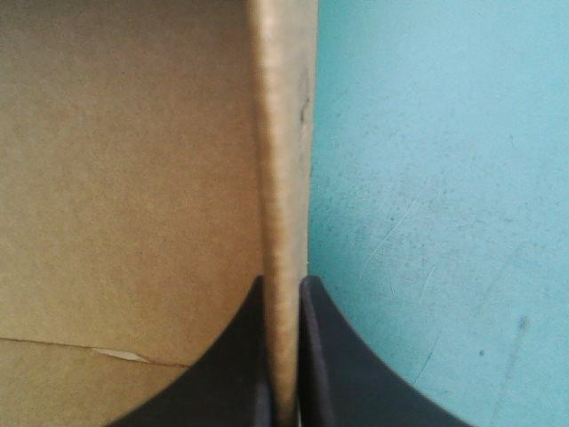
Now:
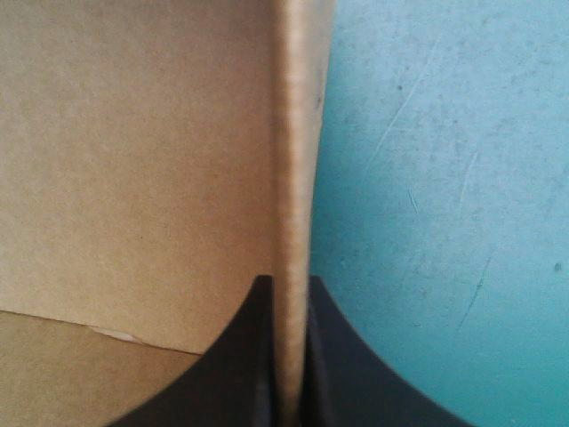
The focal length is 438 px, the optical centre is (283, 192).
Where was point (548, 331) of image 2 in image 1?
[474, 399]
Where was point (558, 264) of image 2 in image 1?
[482, 351]
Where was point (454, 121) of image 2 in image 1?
[422, 245]
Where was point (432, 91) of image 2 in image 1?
[411, 225]
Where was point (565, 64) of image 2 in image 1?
[491, 224]
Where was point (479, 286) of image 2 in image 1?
[429, 357]
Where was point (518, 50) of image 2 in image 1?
[463, 211]
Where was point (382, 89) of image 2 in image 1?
[382, 218]
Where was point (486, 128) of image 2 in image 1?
[441, 253]
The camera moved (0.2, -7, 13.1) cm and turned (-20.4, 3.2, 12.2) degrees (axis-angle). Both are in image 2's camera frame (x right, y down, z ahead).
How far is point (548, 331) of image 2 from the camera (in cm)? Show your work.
In image 1: (474, 399)
Lens distortion: small
Corrected for the turn = (474, 399) rotated by (20.4, -3.2, -12.2) degrees = (452, 191)
Disparity in y = 191 - 331 = -140 px
Pixels from centre = 191 - 192 = -1 px
Depth = (focal length × move down - pixels from centre × move ahead) / disparity = (438 × (-7) - (-1) × 13.1) / (-140) = (-3066 - (-13.1)) / (-140) = -3052.9 / (-140) = 21.8 cm
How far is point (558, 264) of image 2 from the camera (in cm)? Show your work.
In image 1: (482, 351)
Lens distortion: small
Corrected for the turn = (482, 351) rotated by (20.4, -3.2, -12.2) degrees = (456, 149)
Disparity in y = 149 - 264 = -115 px
Pixels from centre = 149 - 192 = -43 px
Depth = (focal length × move down - pixels from centre × move ahead) / disparity = (438 × (-7) - (-43) × 13.1) / (-115) = (-3066 - (-563.3)) / (-115) = -2502.7 / (-115) = 21.8 cm
